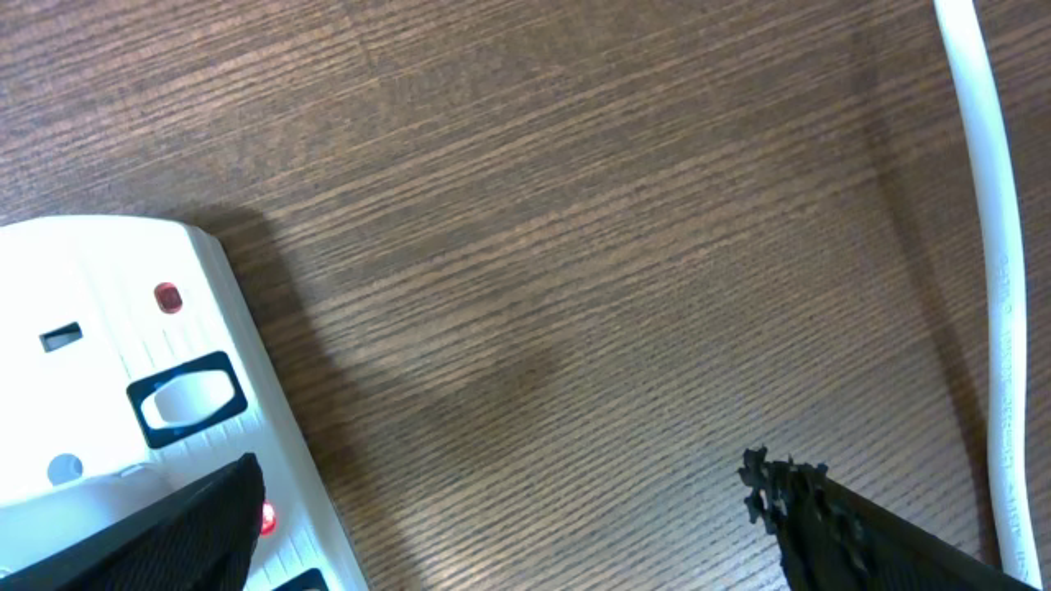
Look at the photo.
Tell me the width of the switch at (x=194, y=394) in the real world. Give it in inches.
0.4
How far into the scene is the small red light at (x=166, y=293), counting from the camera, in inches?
4.8
